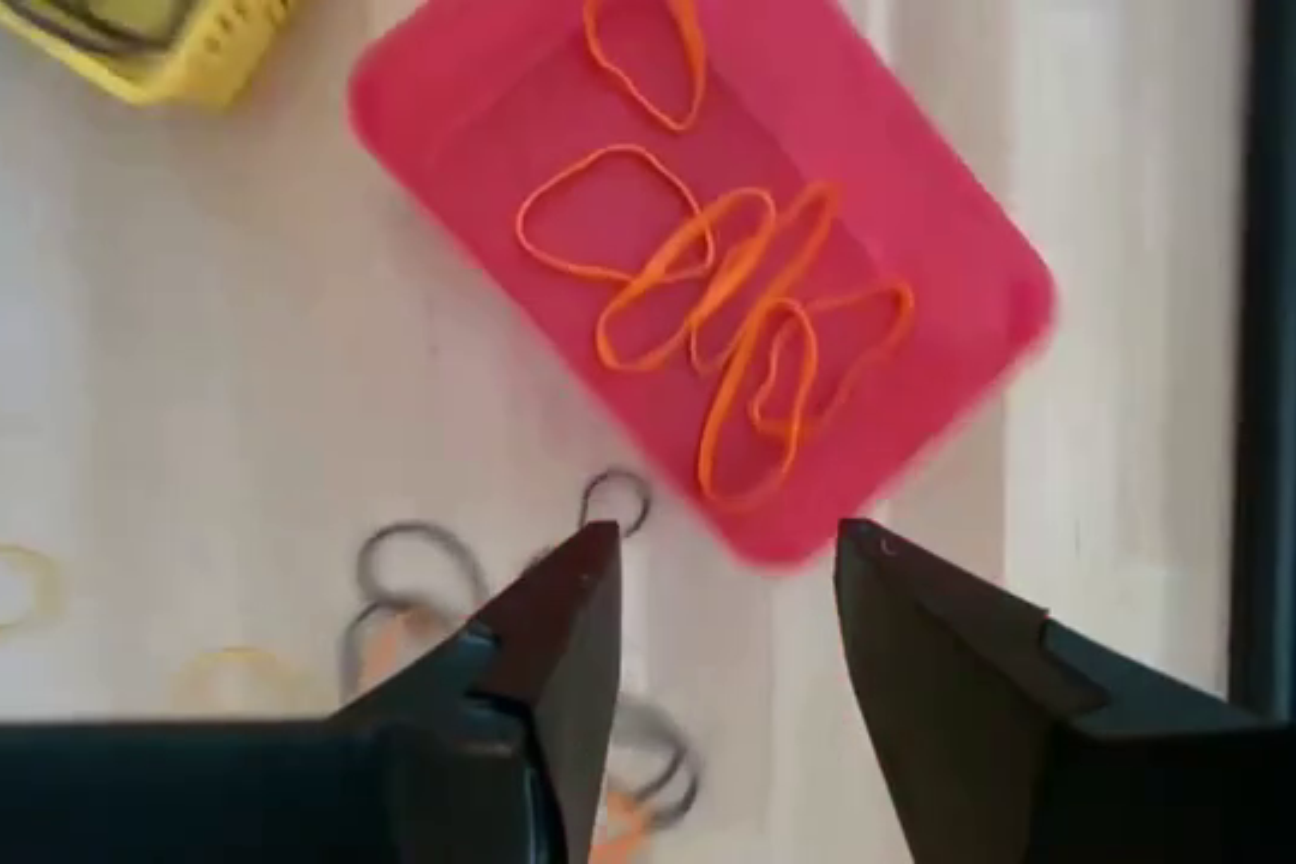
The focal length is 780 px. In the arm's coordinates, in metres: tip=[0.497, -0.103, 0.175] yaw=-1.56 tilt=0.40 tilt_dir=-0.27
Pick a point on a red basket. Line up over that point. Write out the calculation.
Red basket: at (488, 104)
Going straight down, the gripper lands at: (616, 498)
Error right in the image ≈ -0.047 m
Error up in the image ≈ 0.137 m
Image right, in the arm's axes = (cos(yaw), sin(yaw)) = (cos(-1.56), sin(-1.56)) = (0.011, -1.000)
Image up, in the arm's axes = (-sin(yaw), cos(yaw)) = (1.000, 0.011)
Move = error right × image right + error up × image up = -0.047 × (0.011, -1.000) + 0.137 × (1.000, 0.011) = (0.136, 0.049) m
New position = tip + move = (0.497, -0.103) + (0.136, 0.049) = (0.633, -0.054) m
Length of the move = √(0.136² + 0.049²) = 0.145 m
Lined up before moving (within 0.02 m)? 0.145 ≥ 0.02, so no
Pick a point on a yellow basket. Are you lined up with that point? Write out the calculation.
Yellow basket: at (200, 70)
Going straight down, the gripper lands at: (616, 498)
Error right in the image ≈ -0.123 m
Error up in the image ≈ 0.122 m
Image right, in the arm's axes = (cos(yaw), sin(yaw)) = (cos(-1.56), sin(-1.56)) = (0.011, -1.000)
Image up, in the arm's axes = (-sin(yaw), cos(yaw)) = (1.000, 0.011)
Move = error right × image right + error up × image up = -0.123 × (0.011, -1.000) + 0.122 × (1.000, 0.011) = (0.121, 0.124) m
New position = tip + move = (0.497, -0.103) + (0.121, 0.124) = (0.618, 0.021) m
Length of the move = √(0.121² + 0.124²) = 0.173 m
Lined up (within 0.02 m)? 0.173 ≥ 0.02, so no
